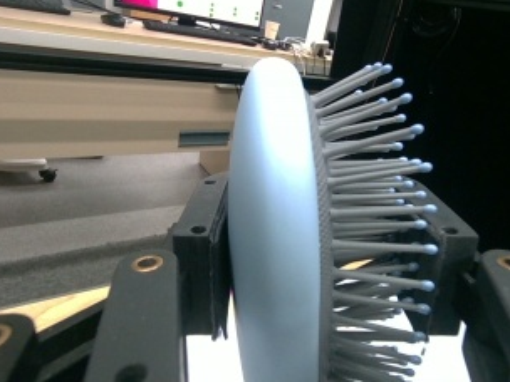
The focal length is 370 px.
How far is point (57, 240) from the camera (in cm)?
130.6
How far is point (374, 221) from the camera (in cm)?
8.8
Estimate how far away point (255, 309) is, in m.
0.072
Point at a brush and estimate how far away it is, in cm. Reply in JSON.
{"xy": [291, 188], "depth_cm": 7.0}
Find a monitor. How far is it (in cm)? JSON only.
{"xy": [220, 0], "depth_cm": 150.9}
